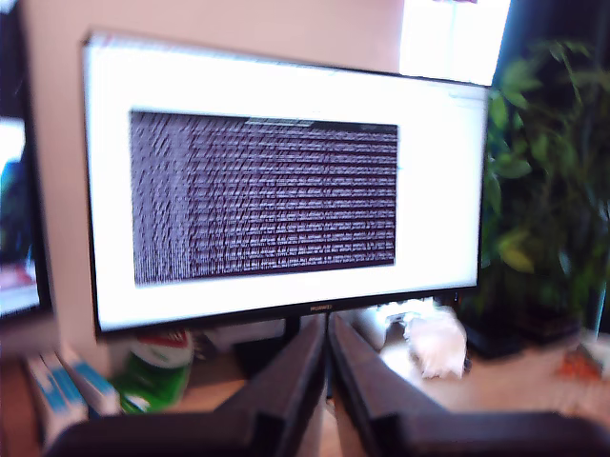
Estimate depth: point (355, 87). In mm, please. Reply in plain English.
Answer: Approximately 565 mm.
What distance is the big monitor at (287, 182) from the camera at (mm)? Reply in plain English.
Answer: I'd say 545 mm.
What's the distance from my viewpoint to point (422, 290) (mm)? Reply in plain English.
Answer: About 655 mm from the camera.
How far back from the lens is point (35, 99) (mm)? Reply in plain English.
Answer: Around 501 mm.
Tell me if point (336, 367) is nearer to the camera than 200 mm.
Answer: yes
Measure how far the big monitor at (287, 182) and point (444, 168) are from each other. In mm, please. Reply in plain English.
Answer: Around 247 mm, point to point.
